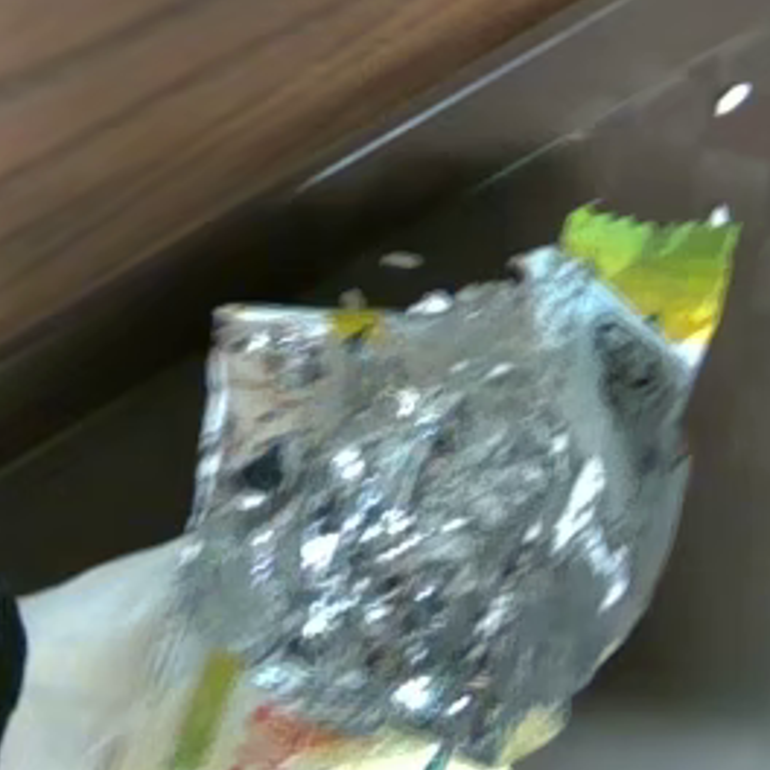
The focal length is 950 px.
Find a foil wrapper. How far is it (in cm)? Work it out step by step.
Location: (444, 471)
Opposite edges: (402, 729), (467, 291)
Size in the image = √((467 - 402)² + (729 - 291)²) = 443 px
True size ≈ 5.3 cm
Distance from the camera = focal length · true size / size in the image = 950 · 5.3 / 443 = 11.4 cm
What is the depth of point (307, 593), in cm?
11.6
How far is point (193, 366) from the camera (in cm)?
15.6
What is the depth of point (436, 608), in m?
0.109
